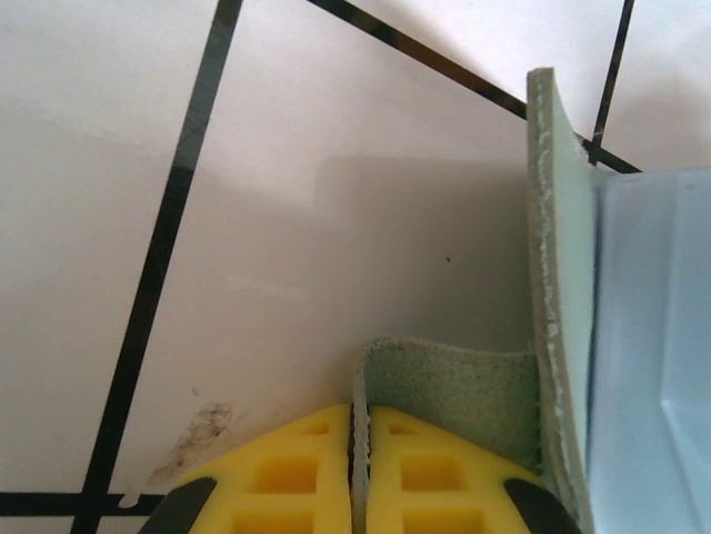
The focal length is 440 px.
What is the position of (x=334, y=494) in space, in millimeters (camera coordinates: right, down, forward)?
(-3, 30, 59)

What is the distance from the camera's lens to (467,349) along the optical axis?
101 mm

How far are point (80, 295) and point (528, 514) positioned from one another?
7.4 cm

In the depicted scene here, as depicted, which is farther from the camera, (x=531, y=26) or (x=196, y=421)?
(x=531, y=26)

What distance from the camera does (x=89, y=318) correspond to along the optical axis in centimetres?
7.2

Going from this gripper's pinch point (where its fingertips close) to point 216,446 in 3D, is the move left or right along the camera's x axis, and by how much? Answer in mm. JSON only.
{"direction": "left", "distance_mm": 27}

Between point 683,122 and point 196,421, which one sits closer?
point 196,421

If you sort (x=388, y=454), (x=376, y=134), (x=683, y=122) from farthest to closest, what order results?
(x=683, y=122) > (x=376, y=134) > (x=388, y=454)

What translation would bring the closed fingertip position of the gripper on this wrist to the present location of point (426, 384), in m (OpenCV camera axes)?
(0.015, -0.009, 0.003)

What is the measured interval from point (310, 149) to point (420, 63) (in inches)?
1.29

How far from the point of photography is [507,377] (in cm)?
9.9

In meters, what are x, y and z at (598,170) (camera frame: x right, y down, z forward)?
(0.068, -0.027, 0.121)

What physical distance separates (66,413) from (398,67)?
9.0 centimetres

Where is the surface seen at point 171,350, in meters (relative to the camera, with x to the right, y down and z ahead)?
(-0.032, 0.014, 0.078)

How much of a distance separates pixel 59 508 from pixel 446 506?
0.208ft

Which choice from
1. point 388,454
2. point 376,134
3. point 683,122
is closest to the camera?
point 388,454

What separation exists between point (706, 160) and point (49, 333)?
187 mm

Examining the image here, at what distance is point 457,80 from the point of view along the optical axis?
10.0 centimetres

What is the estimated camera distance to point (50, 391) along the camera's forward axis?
7.1 cm

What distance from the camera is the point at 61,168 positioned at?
69 mm

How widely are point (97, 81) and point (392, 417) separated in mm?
78

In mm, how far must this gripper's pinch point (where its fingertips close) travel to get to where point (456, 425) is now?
22

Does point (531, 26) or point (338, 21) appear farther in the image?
point (531, 26)

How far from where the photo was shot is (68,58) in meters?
0.068

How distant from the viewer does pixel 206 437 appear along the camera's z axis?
0.268 feet

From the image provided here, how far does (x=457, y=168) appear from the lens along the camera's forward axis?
0.102 meters

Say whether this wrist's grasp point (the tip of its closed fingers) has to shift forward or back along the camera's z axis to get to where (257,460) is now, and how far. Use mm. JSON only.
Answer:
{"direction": "back", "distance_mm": 25}
